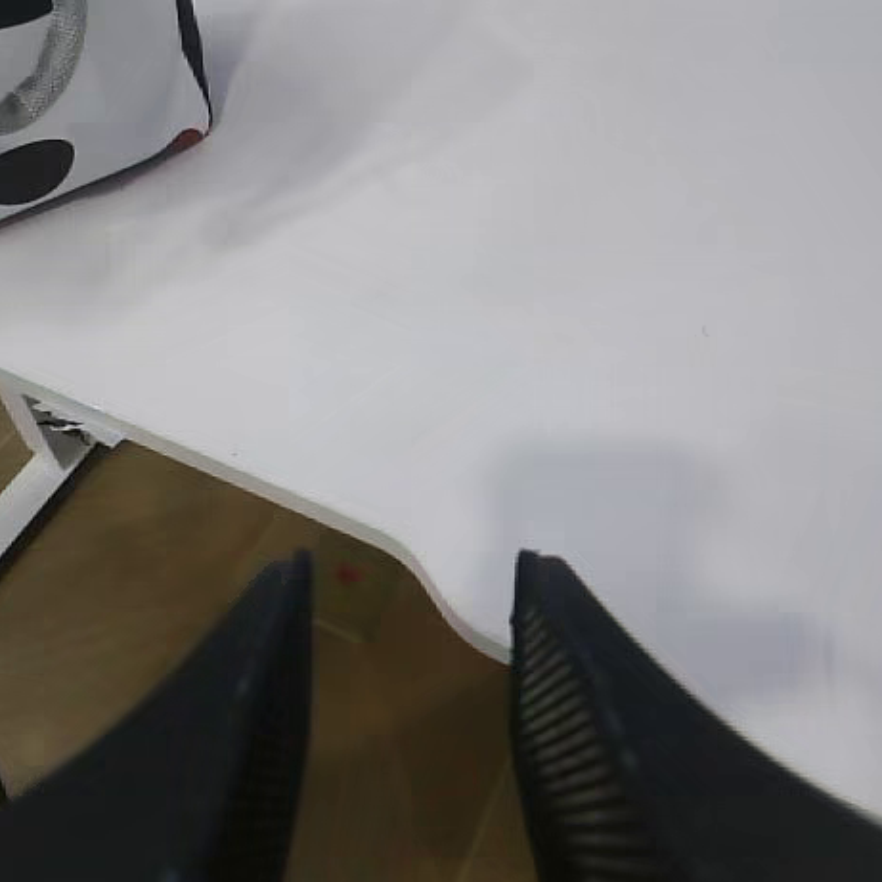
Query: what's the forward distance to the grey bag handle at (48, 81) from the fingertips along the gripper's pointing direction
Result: 35.9 cm
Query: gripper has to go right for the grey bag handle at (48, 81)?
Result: nope
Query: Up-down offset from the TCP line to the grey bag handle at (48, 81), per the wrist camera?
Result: up by 3.7 cm
